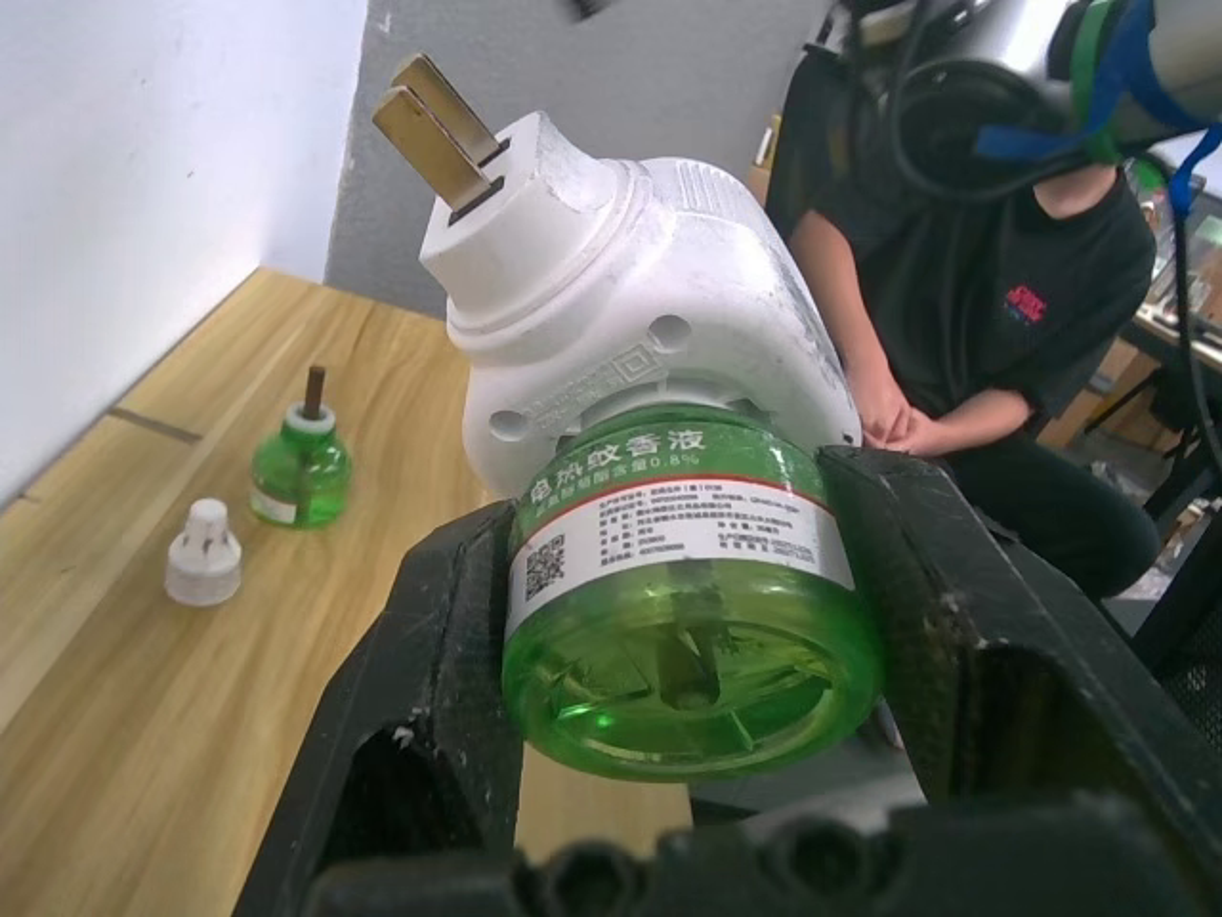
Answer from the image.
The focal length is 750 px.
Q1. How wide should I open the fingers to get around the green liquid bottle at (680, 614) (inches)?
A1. 1.4

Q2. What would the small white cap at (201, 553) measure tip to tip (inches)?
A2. 1.6

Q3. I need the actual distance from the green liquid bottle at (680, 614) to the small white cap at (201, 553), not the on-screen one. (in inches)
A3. 10.0

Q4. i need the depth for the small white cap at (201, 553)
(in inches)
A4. 10.6

